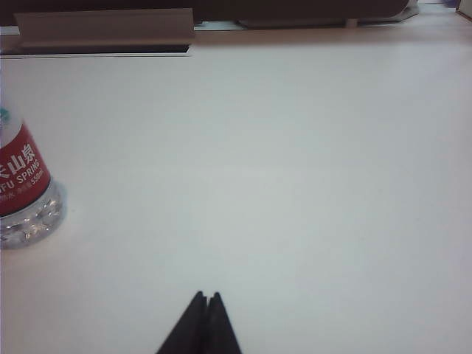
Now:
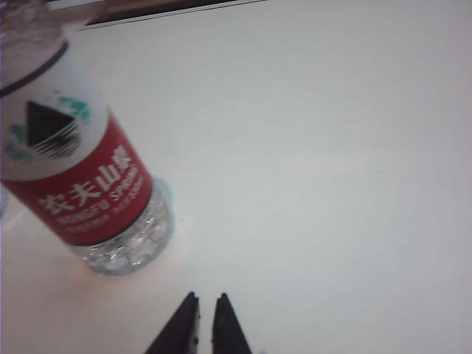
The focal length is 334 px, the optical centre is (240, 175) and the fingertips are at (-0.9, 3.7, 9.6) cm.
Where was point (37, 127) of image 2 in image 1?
out of view
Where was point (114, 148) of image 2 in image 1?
[24, 145]
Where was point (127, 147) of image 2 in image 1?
[33, 146]
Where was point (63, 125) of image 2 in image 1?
out of view
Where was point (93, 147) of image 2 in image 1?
[9, 141]
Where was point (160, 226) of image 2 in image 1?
[53, 213]
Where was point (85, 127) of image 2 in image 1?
[5, 126]
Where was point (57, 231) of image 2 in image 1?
out of view
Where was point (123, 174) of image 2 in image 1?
[28, 164]
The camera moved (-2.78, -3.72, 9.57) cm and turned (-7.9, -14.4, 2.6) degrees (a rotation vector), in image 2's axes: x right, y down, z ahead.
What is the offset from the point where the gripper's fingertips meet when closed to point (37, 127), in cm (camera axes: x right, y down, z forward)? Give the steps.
Match in image 1: out of view, so can't triangulate
Estimated depth ≈ 13.5 cm
Right of the camera = (x - centre x) × depth / focal length = (37 - 240) × 13.5 / 334 = -8.2 cm
Down from the camera = (y - centre y) × depth / focal length = (127 - 175) × 13.5 / 334 = -1.9 cm
Offset = (right, down, depth) - fingertips = (-8.2, -1.9, 13.5) - (-0.9, 3.7, 9.6) = (-7.3, -5.6, 3.9) cm
If I closed now, would that point be between the fingertips? no
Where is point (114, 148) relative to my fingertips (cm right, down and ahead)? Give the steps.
Match in image 1: (24, 145)
Lens distortion: small
Without the rotation = (24, 145) rotated by (7.9, 14.4, -2.6) degrees = (124, 111)
Shift in y = 111 - 148 = -37 px
Pixels from centre = 111 - 175 = -64 px
Depth = (focal length × move down - pixels from centre × move ahead) / shift = (334 × (-3.72) - (-64) × 9.57) / (-37) = (-1242.48 - (-612.48)) / (-37) = -630 / (-37) = 17.0 cm
Right of the camera = (x - centre x) × depth / focal length = (114 - 240) × 17.0 / 334 = -6.4 cm
Down from the camera = (y - centre y) × depth / focal length = (148 - 175) × 17.0 / 334 = -1.4 cm
Offset = (right, down, depth) - fingertips = (-6.4, -1.4, 17.0) - (-0.9, 3.7, 9.6) = (-5.5, -5.1, 7.4) cm
If I closed now, would that point be between the fingertips? no
